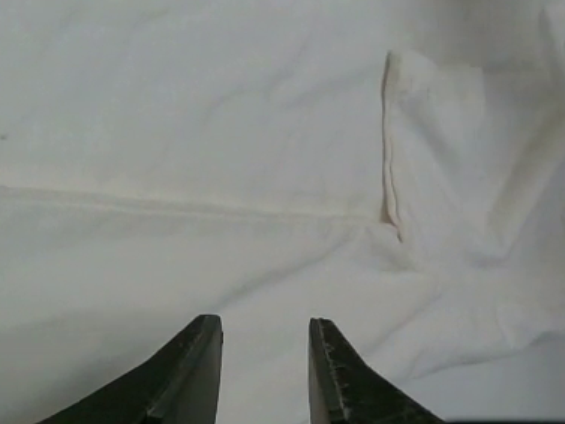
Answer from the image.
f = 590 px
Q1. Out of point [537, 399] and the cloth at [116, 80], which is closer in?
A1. cloth at [116, 80]

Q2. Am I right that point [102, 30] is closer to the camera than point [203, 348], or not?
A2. No.

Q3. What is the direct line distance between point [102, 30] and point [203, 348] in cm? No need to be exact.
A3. 12

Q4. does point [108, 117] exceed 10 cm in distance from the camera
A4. Yes.

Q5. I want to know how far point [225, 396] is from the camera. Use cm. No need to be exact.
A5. 22

